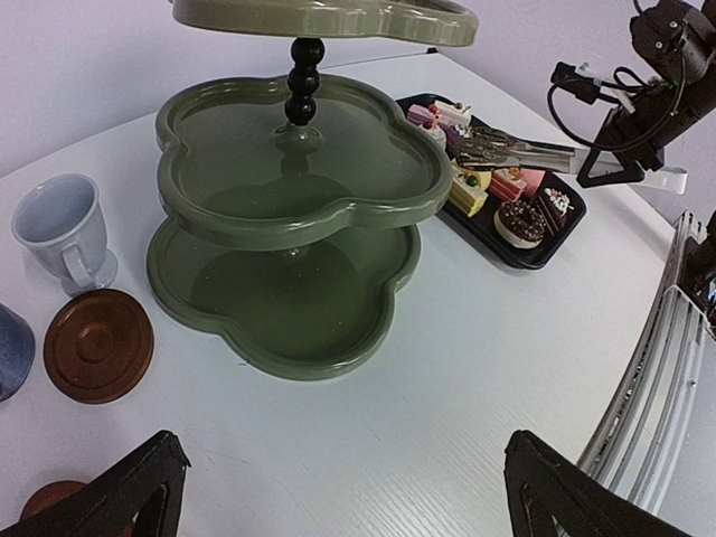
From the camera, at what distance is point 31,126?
39.1 cm

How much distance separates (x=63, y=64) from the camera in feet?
1.206

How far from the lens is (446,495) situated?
10.23 inches

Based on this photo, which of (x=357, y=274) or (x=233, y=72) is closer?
(x=357, y=274)

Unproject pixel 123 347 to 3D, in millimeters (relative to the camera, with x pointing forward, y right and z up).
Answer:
(282, -192, -73)

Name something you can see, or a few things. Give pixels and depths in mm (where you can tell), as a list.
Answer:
- olive-green three-tier stand (302,190): 244 mm
- brown saucer (99,345): 279 mm
- pale cup (62,229)

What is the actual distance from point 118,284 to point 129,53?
13.78 inches

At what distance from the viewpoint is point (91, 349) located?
27.5 centimetres

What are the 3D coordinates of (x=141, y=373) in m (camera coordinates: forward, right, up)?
(0.274, -0.171, -0.092)

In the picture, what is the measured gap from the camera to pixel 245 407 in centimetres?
28.1

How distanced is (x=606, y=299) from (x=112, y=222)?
2.033 ft

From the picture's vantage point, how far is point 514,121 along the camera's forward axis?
26.82 inches

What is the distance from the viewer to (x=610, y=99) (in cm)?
30.3

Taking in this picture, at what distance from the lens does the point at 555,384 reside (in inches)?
13.24

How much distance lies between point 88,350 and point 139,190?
21.2 centimetres

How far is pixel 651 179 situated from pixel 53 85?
745 mm

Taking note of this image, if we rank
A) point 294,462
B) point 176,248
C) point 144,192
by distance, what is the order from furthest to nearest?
point 144,192
point 176,248
point 294,462
